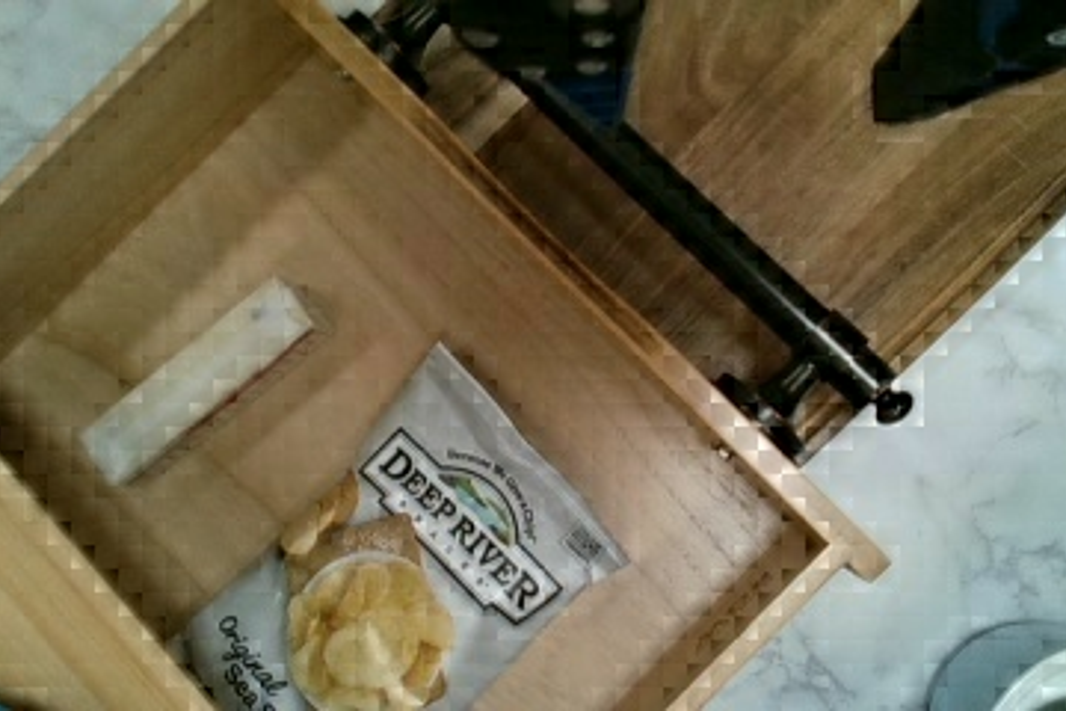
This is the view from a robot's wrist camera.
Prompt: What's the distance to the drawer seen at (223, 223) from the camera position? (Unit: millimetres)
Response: I'd estimate 466 millimetres.

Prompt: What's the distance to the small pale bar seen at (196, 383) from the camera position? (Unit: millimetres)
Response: I'd estimate 419 millimetres.

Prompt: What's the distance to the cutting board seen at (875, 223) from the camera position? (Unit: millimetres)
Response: I'd estimate 444 millimetres.

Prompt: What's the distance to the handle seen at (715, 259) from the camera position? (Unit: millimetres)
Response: I'd estimate 380 millimetres.

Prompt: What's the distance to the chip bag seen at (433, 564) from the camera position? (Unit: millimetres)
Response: I'd estimate 398 millimetres.

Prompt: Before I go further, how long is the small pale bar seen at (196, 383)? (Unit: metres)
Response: Estimated 0.121 metres.

